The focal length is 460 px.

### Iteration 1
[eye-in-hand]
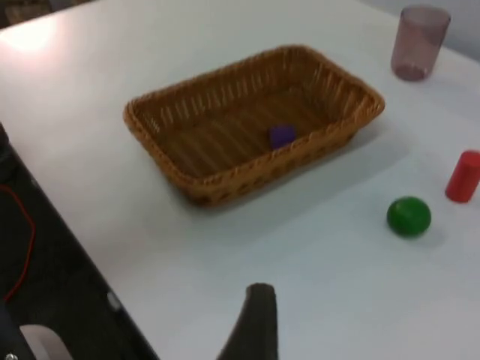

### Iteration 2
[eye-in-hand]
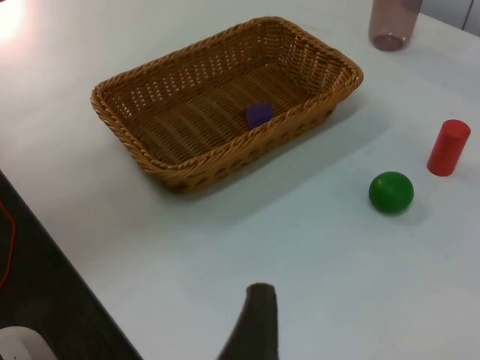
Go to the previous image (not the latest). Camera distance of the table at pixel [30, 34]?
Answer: 83.9 centimetres
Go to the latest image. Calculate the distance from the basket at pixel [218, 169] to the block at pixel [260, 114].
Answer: 10.3 centimetres
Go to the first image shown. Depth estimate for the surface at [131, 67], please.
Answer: 75.7 centimetres
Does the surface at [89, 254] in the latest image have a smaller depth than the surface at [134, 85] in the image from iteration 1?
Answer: yes
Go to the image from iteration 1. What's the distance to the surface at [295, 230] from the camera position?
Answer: 51.1 centimetres
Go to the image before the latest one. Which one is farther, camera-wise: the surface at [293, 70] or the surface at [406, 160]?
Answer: the surface at [293, 70]
